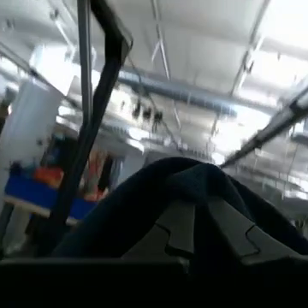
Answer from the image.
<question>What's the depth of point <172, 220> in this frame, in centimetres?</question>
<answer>About 7.6 cm</answer>
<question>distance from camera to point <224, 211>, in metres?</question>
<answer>About 0.082 m</answer>
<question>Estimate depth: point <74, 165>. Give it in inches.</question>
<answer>About 28.1 in</answer>
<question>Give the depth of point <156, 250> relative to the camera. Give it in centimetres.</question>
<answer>About 6.0 cm</answer>
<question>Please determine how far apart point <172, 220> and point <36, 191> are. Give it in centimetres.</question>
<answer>About 260.3 cm</answer>
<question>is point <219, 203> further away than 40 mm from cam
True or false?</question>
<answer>True</answer>
